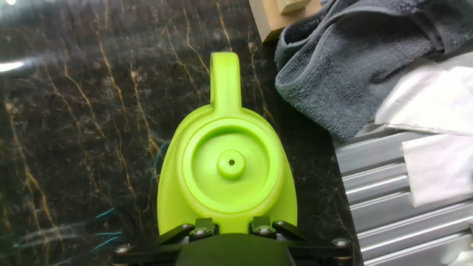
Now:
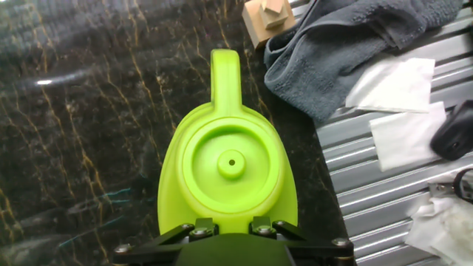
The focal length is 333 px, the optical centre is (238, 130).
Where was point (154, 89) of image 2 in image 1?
[126, 89]
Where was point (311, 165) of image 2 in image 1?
[327, 196]
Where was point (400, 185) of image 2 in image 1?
[435, 224]
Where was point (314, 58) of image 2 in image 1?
[341, 57]
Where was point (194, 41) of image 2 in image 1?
[183, 28]
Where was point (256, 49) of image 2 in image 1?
[265, 42]
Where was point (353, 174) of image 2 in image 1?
[379, 209]
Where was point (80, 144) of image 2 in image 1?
[23, 158]
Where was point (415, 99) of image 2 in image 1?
[459, 118]
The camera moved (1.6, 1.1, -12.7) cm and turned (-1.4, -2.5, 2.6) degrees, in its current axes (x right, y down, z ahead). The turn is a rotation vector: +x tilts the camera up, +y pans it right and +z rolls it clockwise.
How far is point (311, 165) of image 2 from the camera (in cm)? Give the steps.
Same point in image 1: (327, 196)
Lens distortion: small
Without the rotation = (327, 196) rotated by (1.4, 2.5, -2.6) degrees = (345, 184)
Disparity in x = 345 − 311 = 34 px
Pixels from centre = 345 − 238 = 107 px
Depth = (focal length × move right − pixels from centre × move ahead) ÷ disparity = (333 × 1.6 − 107 × (-12.7)) ÷ 34 = (532.8 − (-1358.9)) ÷ 34 = 1891.7 ÷ 34 = 55.6 cm
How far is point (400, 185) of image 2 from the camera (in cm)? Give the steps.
Same point in image 1: (435, 224)
Lens distortion: small
Without the rotation = (435, 224) rotated by (1.4, 2.5, -2.6) degrees = (458, 208)
Disparity in x = 458 − 400 = 58 px
Pixels from centre = 458 − 238 = 220 px
Depth = (focal length × move right − pixels from centre × move ahead) ÷ disparity = (333 × 1.6 − 220 × (-12.7)) ÷ 58 = (532.8 − (-2794)) ÷ 58 = 3326.8 ÷ 58 = 57.4 cm
